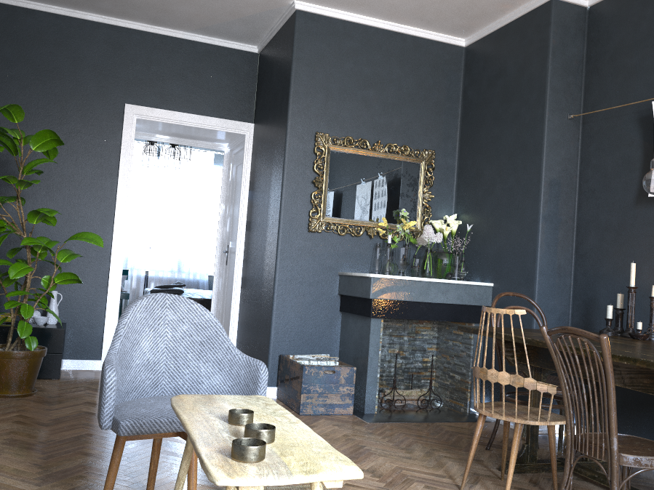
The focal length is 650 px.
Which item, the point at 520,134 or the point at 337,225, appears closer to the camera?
the point at 520,134

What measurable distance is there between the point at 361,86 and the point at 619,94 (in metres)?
1.89

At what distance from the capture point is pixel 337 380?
14.3ft

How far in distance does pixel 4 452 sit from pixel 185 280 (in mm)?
7196

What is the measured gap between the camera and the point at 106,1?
519 cm

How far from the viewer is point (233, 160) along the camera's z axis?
6746mm

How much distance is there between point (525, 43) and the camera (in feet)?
15.3

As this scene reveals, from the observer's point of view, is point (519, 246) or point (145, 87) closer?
point (519, 246)

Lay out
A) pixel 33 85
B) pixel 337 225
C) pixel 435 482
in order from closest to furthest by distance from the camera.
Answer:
1. pixel 435 482
2. pixel 337 225
3. pixel 33 85

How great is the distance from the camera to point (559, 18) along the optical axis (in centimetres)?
443

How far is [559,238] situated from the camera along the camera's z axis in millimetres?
4394

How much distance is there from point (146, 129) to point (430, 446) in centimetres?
420

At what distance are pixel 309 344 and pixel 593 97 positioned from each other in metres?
2.68

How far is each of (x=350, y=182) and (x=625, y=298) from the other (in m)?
2.13

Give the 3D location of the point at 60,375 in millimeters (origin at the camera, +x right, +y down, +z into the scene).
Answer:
(-2008, 982, 4859)

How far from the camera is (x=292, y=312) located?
487 cm

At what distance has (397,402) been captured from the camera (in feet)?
15.7

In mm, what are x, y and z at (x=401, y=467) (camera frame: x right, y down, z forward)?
(373, 1120, 3245)

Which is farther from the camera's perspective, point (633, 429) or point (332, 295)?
point (332, 295)

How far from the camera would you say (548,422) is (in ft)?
9.20

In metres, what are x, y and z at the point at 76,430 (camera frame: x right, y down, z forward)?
(-1.35, 1.00, 3.50)

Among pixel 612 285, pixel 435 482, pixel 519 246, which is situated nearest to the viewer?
pixel 435 482

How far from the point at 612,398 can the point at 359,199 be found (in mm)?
3084
